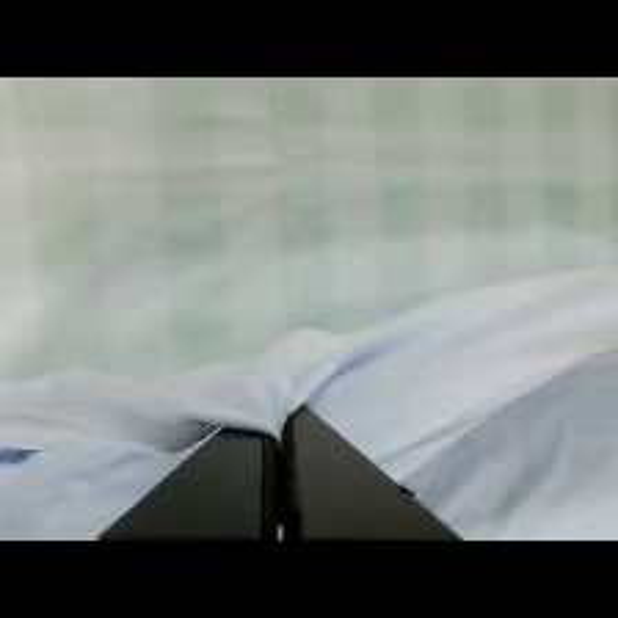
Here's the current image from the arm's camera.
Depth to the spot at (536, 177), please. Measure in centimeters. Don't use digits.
fifty-two centimetres
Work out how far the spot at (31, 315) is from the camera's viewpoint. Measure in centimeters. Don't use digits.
thirty-seven centimetres
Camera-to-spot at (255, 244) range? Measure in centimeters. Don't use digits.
forty-three centimetres
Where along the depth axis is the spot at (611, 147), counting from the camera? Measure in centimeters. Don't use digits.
fifty-five centimetres
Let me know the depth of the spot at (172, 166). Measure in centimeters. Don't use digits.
forty centimetres
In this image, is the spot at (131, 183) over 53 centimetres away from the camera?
no
